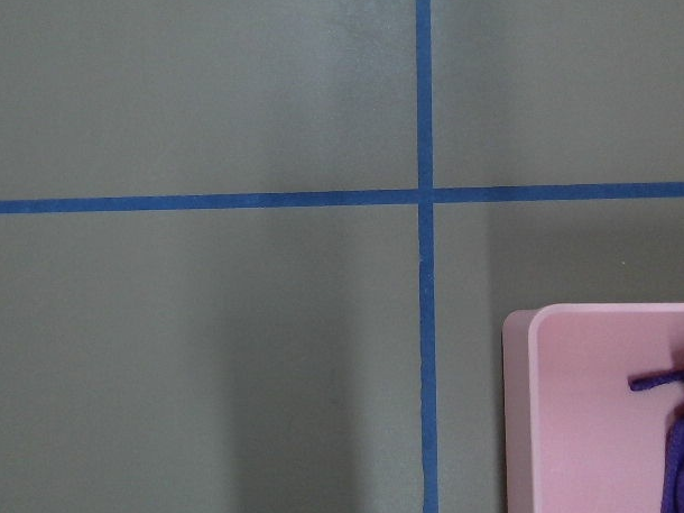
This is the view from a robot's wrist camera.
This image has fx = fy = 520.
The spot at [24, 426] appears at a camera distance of 37.5 centimeters.
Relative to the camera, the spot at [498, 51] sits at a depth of 35.2 centimeters.
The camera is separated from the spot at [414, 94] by 35.6 centimeters.
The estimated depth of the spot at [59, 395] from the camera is 37.3 centimeters.
